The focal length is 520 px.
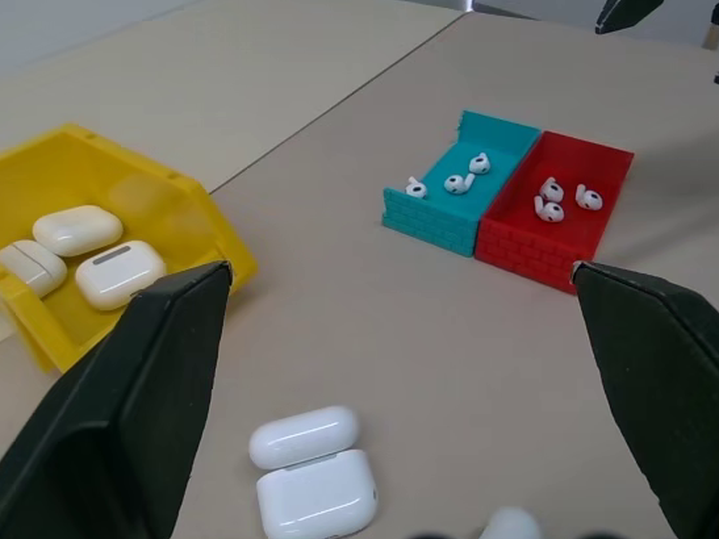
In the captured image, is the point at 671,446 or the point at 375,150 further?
the point at 375,150

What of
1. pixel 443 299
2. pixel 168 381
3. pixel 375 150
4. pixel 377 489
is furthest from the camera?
pixel 375 150

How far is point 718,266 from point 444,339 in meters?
0.192

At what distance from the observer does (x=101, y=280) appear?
295 millimetres

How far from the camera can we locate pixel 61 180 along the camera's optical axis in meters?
0.341

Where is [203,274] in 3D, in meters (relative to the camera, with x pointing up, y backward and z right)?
(-0.001, -0.087, -0.026)

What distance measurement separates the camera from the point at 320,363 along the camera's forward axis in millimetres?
282

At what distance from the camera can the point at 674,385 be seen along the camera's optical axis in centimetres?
7.3

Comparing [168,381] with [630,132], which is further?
[630,132]

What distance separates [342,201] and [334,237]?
0.043m

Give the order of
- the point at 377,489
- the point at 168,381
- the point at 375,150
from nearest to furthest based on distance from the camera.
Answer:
the point at 168,381 < the point at 377,489 < the point at 375,150

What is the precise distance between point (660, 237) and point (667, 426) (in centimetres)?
33.1

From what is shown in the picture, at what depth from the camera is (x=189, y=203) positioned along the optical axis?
28.0cm

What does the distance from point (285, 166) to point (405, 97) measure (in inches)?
6.69

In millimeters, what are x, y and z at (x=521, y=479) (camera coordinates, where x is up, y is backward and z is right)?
(-94, -234, 72)

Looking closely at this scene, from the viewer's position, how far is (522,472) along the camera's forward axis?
236mm

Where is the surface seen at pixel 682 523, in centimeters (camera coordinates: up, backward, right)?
(-3.4, -7.0, 4.3)

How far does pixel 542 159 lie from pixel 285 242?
22.1cm

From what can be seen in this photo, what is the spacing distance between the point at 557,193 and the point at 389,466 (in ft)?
0.791

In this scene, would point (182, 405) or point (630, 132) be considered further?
point (630, 132)

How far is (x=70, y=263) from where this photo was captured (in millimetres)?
325

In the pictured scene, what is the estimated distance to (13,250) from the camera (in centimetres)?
31.1

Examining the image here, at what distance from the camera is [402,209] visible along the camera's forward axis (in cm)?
35.5
